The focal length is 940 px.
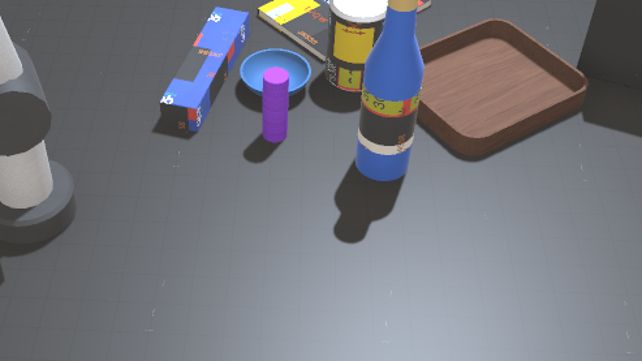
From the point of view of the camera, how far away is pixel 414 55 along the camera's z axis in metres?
0.942

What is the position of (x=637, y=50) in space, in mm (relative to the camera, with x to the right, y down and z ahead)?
(368, -153, 1133)

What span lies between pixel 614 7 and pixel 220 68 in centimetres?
45.8

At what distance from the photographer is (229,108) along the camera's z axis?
3.670 feet

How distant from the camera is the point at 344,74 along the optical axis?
1131 mm

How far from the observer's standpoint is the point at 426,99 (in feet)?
3.744

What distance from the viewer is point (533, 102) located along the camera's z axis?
1.146 meters

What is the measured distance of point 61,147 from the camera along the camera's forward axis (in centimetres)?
105.7

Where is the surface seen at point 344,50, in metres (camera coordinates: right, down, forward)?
(0.027, -0.153, 1.106)

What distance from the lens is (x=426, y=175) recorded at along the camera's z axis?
1054mm

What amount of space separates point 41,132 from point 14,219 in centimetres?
11.5

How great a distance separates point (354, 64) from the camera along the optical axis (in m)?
1.116

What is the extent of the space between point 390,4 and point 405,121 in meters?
0.137

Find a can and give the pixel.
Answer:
(353, 33)

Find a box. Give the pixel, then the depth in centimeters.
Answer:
(205, 69), 111.1 centimeters
